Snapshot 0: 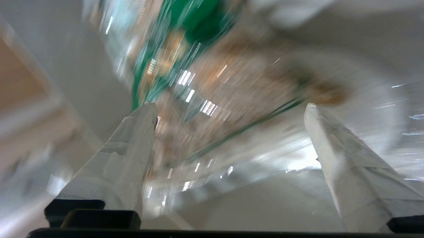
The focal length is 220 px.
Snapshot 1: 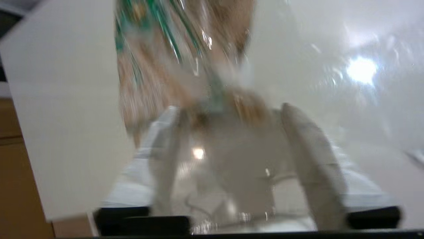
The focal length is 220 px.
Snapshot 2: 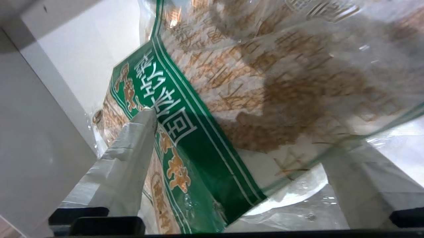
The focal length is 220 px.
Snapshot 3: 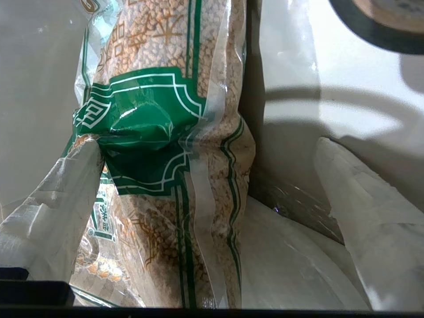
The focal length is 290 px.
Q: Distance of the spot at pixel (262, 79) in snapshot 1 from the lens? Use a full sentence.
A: The depth of the spot at pixel (262, 79) in snapshot 1 is 24.2 cm.
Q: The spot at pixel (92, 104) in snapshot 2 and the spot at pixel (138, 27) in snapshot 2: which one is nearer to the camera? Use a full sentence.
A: Of the spot at pixel (92, 104) in snapshot 2 and the spot at pixel (138, 27) in snapshot 2, the shallower in depth is the spot at pixel (138, 27) in snapshot 2.
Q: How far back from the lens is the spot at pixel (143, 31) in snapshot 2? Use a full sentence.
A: In camera coordinates, the spot at pixel (143, 31) in snapshot 2 has a depth of 22.3 cm.
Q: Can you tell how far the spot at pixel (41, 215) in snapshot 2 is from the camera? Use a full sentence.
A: The depth of the spot at pixel (41, 215) in snapshot 2 is 32.5 cm.
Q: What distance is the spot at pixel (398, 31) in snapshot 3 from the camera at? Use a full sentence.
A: The camera sees the spot at pixel (398, 31) in snapshot 3 at a depth of 9.8 cm.
